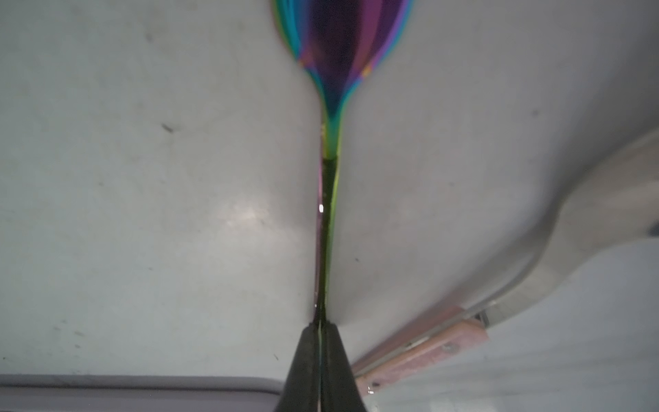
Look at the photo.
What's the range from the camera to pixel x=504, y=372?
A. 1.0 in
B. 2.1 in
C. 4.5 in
C. 4.5 in
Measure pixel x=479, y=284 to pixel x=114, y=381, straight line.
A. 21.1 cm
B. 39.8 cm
A. 21.1 cm
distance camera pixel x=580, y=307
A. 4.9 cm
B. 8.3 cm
B. 8.3 cm
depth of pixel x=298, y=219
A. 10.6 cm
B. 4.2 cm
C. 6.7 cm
C. 6.7 cm
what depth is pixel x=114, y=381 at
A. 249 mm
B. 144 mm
B. 144 mm
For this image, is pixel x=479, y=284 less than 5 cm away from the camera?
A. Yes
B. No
B. No
